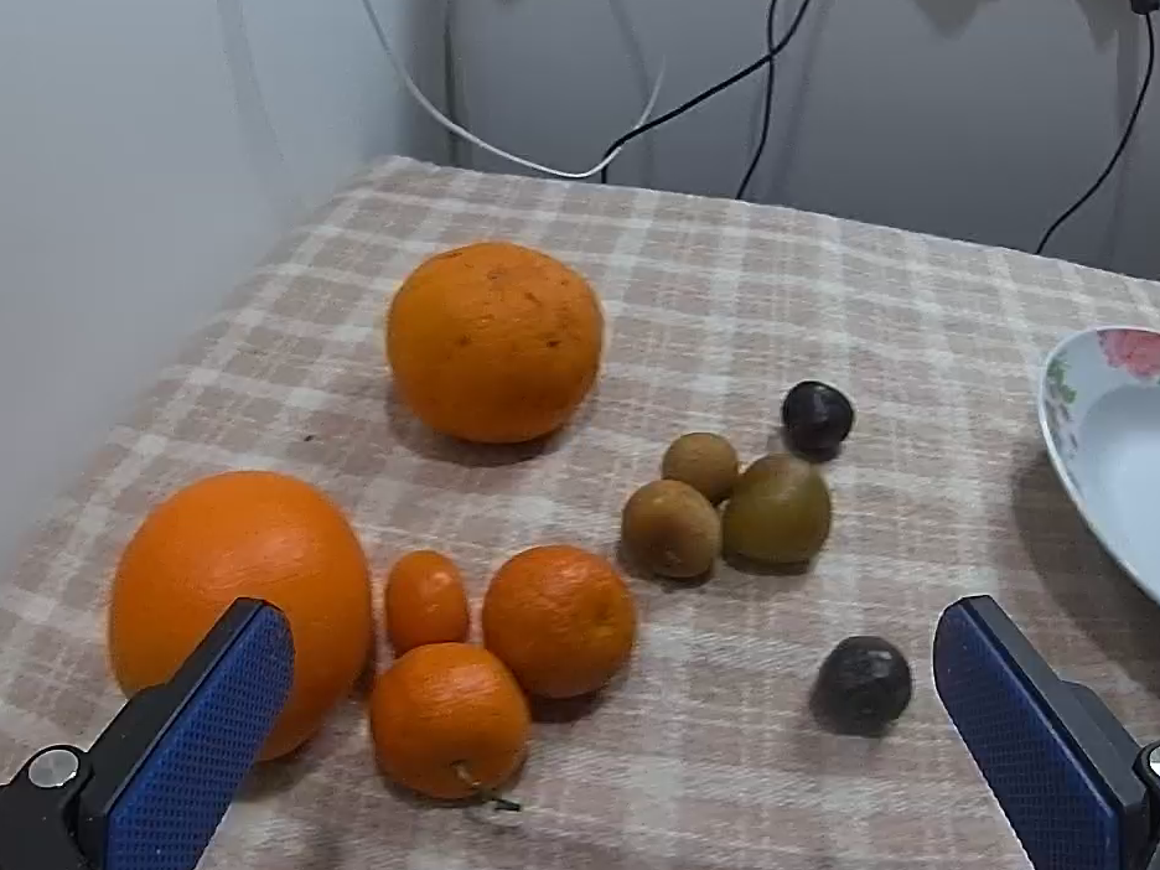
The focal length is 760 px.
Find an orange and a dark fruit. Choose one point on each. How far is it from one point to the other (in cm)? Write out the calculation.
Orange: at (496, 333), depth ≈ 22.9 cm
Dark fruit: at (861, 692), depth ≈ 17.1 cm
Offset across the image ≈ 13.3 cm
Depth offset = 22.9 − 17.1 = 5.8 cm
Distance = √(offset across the image² + depth offset²) = √(13.3² + 5.8²) = 14.5 cm
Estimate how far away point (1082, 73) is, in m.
0.448
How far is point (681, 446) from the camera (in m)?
0.233
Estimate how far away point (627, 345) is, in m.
0.302
